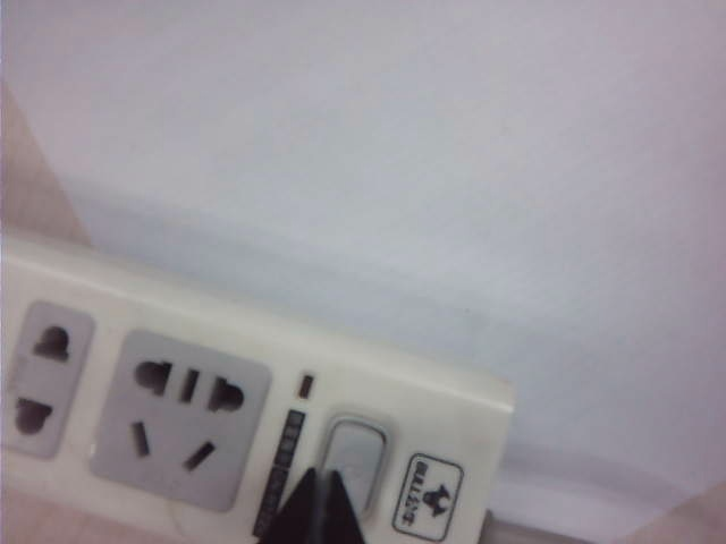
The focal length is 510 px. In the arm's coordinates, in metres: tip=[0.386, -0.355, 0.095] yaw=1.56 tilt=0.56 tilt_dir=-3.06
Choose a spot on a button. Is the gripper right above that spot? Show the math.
Button: at (356, 444)
Going straight down, the gripper lands at: (336, 448)
Error right in the picture ≈ 0.004 m
Error up in the picture ≈ 0.000 m
Picture right, in the arm's axes = (cos(yaw), sin(yaw)) = (cos(1.56), sin(1.56)) = (0.011, 1.000)
Picture up, in the arm's axes = (-sin(yaw), cos(yaw)) = (-1.000, 0.011)
Move = error right * picture right + error up * picture up = 0.004 * (0.011, 1.000) + 0.000 * (-1.000, 0.011) = (0.000, 0.004) m
Target = tip + move = (0.386, -0.355) + (0.000, 0.004) = (0.386, -0.351) m
Length of the move = sqrt(0.000^2 + 0.004^2) = 0.004 m
Lined up (within 0.02 m)? 0.004 < 0.02, so yes
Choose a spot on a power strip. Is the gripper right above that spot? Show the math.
Power strip: at (170, 407)
Going straight down, the gripper lands at: (336, 448)
Error right in the picture ≈ -0.037 m
Error up in the picture ≈ 0.008 m
Picture right, in the arm's axes = (cos(yaw), sin(yaw)) = (cos(1.56), sin(1.56)) = (0.011, 1.000)
Picture up, in the arm's axes = (-sin(yaw), cos(yaw)) = (-1.000, 0.011)
Move = error right * picture right + error up * picture up = -0.037 * (0.011, 1.000) + 0.008 * (-1.000, 0.011) = (-0.008, -0.037) m
Target = tip + move = (0.386, -0.355) + (-0.008, -0.037) = (0.378, -0.392) m
Length of the move = sqrt((-0.008)^2 + (-0.037)^2) = 0.038 m
Lined up (within 0.02 m)? 0.038 >= 0.02, so no
